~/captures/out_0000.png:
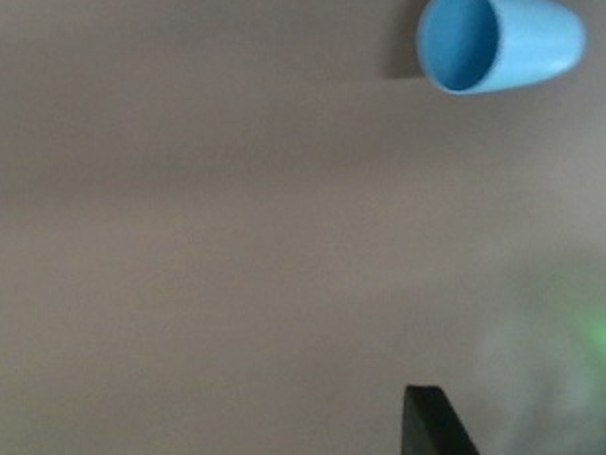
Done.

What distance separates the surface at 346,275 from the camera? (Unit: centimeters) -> 67.4 centimeters
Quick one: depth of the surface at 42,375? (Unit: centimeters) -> 57.9 centimeters
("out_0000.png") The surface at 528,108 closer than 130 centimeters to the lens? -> yes
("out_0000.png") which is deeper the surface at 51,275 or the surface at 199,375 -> the surface at 199,375
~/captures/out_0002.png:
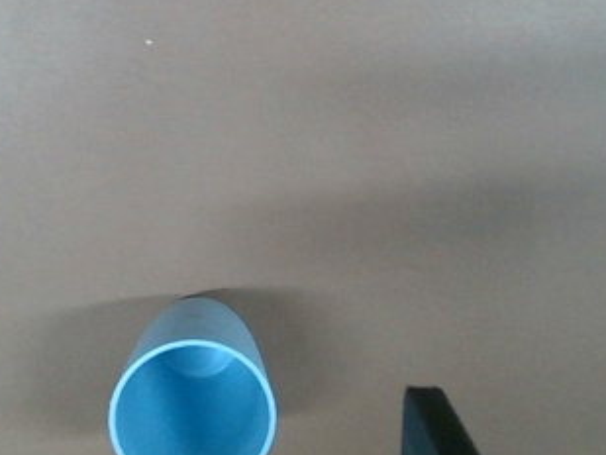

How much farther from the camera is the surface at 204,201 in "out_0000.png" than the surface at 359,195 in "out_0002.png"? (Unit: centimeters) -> 9.9 centimeters
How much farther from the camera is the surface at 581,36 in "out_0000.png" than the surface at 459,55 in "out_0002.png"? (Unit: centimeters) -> 13.0 centimeters
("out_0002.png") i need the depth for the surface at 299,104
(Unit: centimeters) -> 44.4 centimeters
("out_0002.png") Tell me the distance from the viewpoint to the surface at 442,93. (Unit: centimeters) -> 45.4 centimeters
